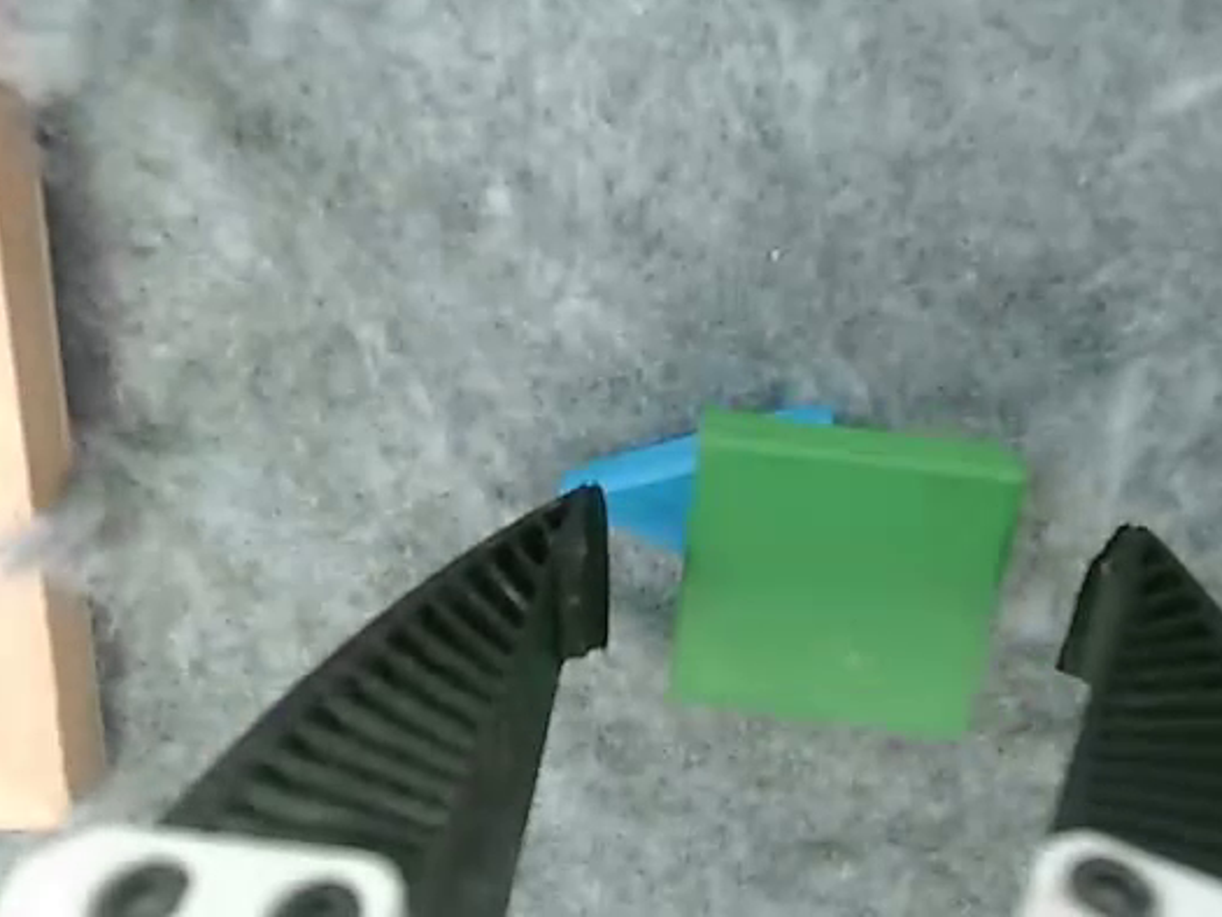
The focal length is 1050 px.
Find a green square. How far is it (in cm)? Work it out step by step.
Pixel: (846, 555)
Endpoints: (687, 554), (997, 594)
Size in pixels = sqrt((997 - 687)^2 + (594 - 554)^2) = 313 px
True size ≈ 3.5 cm
Depth = focal length * true size / size in pixels = 1050 * 3.5 / 313 = 11.7 cm
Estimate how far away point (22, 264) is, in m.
0.119
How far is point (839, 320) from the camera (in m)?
0.127
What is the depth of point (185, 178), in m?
0.122
